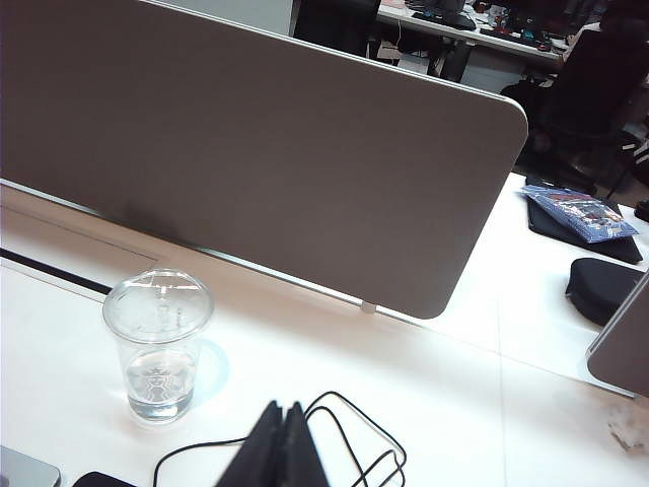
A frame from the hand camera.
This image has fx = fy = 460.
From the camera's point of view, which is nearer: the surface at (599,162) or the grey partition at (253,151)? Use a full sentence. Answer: In the comparison between the surface at (599,162) and the grey partition at (253,151), the closer to the camera is the grey partition at (253,151).
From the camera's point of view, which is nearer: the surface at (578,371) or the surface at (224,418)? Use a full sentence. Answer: In the comparison between the surface at (578,371) and the surface at (224,418), the closer to the camera is the surface at (224,418).
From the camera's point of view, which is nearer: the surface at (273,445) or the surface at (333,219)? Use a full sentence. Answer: In the comparison between the surface at (273,445) and the surface at (333,219), the closer to the camera is the surface at (273,445).
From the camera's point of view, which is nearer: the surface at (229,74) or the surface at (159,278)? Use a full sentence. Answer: In the comparison between the surface at (229,74) and the surface at (159,278), the closer to the camera is the surface at (159,278).
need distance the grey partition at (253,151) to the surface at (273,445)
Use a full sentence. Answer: The actual distance between the grey partition at (253,151) and the surface at (273,445) is close to 0.525 m.
